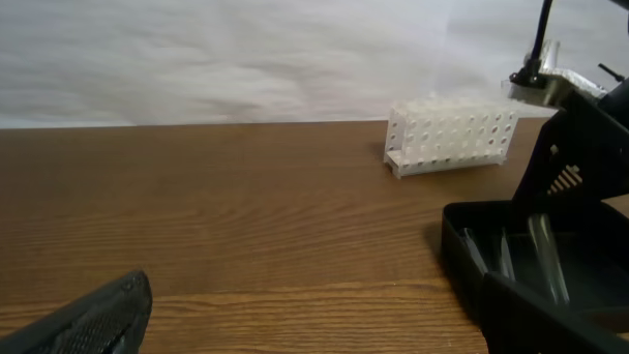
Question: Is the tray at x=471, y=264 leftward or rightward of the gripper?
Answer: It's right for the tray at x=471, y=264.

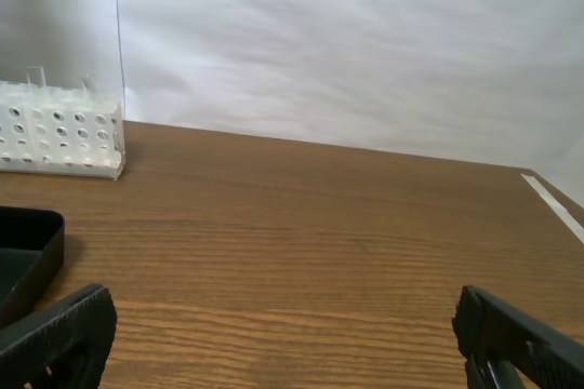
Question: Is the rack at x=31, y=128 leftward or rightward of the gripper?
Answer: It's left for the rack at x=31, y=128.

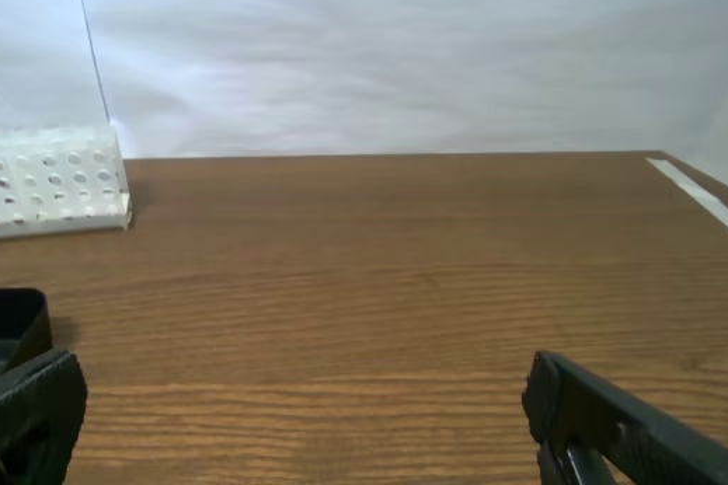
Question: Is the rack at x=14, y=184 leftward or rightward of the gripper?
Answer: It's left for the rack at x=14, y=184.

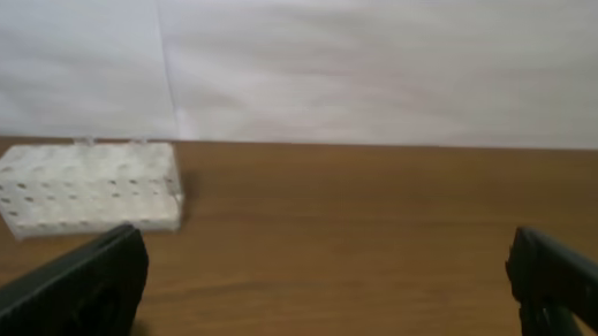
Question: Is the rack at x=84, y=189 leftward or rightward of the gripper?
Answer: It's left for the rack at x=84, y=189.

